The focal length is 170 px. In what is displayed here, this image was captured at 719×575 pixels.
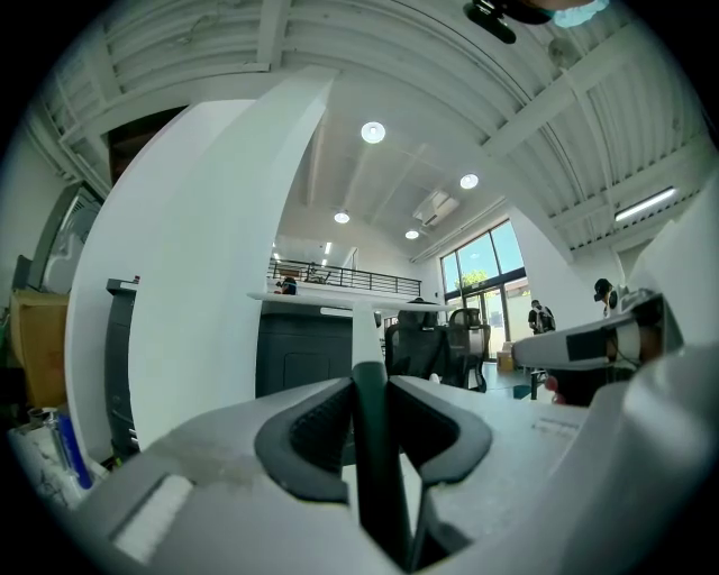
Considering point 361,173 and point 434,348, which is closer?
point 434,348

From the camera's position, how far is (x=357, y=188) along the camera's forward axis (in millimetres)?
4912

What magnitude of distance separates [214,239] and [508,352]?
16.955 ft

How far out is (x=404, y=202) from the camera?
522.2 centimetres

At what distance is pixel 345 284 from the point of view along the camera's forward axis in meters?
6.161

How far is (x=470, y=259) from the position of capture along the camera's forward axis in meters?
5.320

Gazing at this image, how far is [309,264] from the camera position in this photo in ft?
19.244

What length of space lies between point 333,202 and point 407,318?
5804mm

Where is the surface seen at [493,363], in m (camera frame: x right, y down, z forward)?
(3.841, 2.173, 4.077)

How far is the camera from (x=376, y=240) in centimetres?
660.1

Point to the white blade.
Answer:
(325, 297)

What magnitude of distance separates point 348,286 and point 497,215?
5.436m

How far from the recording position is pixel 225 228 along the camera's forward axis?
0.244 metres

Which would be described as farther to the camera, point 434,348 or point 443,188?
point 443,188

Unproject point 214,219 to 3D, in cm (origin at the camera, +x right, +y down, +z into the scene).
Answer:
(-27.6, -13.0, 23.6)

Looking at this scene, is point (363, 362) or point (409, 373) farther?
point (409, 373)

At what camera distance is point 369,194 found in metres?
5.117

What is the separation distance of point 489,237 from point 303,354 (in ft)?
20.477
